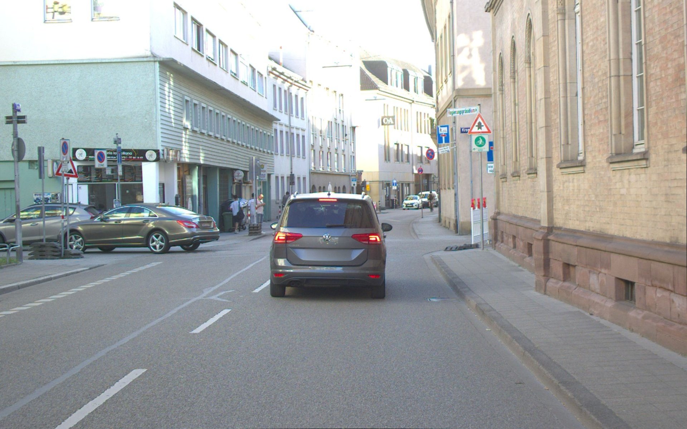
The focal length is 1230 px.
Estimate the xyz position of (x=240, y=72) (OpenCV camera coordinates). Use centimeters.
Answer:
(-502, -684, 6102)

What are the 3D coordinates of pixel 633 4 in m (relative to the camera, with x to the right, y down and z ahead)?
(3.19, -2.22, 13.34)

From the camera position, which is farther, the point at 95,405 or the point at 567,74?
the point at 567,74

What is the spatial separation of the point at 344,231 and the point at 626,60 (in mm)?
5717

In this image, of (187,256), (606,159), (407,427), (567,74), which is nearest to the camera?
(407,427)

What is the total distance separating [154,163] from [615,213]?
30.1 m

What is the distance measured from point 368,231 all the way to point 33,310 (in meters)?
4.95

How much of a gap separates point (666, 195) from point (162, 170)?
32058 millimetres

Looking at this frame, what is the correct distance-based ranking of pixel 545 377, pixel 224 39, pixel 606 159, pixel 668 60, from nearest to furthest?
pixel 545 377 → pixel 668 60 → pixel 606 159 → pixel 224 39

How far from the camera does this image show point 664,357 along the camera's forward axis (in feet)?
35.0

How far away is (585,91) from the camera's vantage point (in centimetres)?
1626

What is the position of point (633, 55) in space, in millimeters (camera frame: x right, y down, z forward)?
(3191, -1673, 13383)

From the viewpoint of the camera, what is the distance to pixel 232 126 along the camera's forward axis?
5620cm

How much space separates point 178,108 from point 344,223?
26.6 m

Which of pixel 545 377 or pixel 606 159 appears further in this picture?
pixel 606 159

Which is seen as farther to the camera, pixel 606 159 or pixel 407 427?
pixel 606 159

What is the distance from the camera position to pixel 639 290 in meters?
13.2

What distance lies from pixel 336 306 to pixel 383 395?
7727 mm

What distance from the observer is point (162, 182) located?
1675 inches

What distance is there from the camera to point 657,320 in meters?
11.8

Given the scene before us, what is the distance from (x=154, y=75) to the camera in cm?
4245

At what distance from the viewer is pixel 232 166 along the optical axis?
58581mm

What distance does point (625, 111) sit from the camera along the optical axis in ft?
44.0
